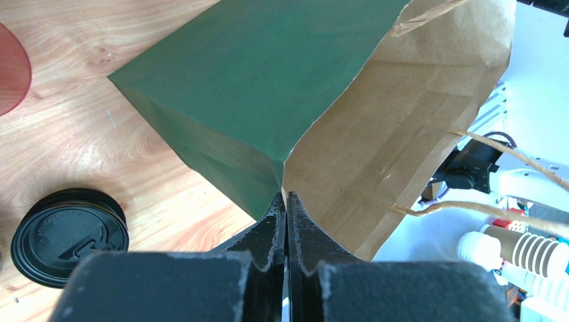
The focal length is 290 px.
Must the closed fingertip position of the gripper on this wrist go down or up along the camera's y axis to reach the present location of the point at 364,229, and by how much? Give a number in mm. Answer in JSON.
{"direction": "down", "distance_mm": 36}

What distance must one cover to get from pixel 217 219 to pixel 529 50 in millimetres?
739

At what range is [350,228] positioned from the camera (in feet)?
0.791

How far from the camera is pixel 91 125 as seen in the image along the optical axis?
0.316m

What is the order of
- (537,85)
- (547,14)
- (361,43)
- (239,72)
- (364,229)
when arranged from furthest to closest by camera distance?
(537,85), (547,14), (364,229), (239,72), (361,43)

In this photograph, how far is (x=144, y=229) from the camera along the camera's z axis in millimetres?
363

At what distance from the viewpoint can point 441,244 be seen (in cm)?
69.5

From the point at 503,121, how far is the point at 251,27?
0.760m

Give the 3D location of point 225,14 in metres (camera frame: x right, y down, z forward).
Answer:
(-0.067, -0.156, 0.301)

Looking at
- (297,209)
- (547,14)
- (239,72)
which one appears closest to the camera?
(297,209)

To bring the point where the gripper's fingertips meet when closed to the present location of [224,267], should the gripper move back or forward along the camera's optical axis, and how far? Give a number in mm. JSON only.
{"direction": "back", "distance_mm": 117}

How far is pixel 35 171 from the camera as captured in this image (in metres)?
0.300

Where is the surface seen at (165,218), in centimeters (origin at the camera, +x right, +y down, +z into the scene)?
(-16.1, 7.0, 37.3)

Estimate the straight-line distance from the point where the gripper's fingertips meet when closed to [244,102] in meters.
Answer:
0.058

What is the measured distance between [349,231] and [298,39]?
0.500ft

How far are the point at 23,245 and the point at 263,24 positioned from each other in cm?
29.3

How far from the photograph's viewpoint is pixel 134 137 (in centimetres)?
33.8

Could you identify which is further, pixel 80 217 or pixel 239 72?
pixel 80 217

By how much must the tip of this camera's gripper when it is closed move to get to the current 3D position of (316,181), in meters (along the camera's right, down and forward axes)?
(0.027, -0.001, 0.130)

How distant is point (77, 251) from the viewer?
0.943ft

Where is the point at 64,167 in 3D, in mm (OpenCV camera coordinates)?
(-245, 4, 312)

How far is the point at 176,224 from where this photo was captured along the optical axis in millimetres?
382

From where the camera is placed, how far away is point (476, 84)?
26.5 centimetres

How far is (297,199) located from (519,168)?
44.2cm

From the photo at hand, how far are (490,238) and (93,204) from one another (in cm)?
81.4

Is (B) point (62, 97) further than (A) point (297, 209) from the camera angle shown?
Yes
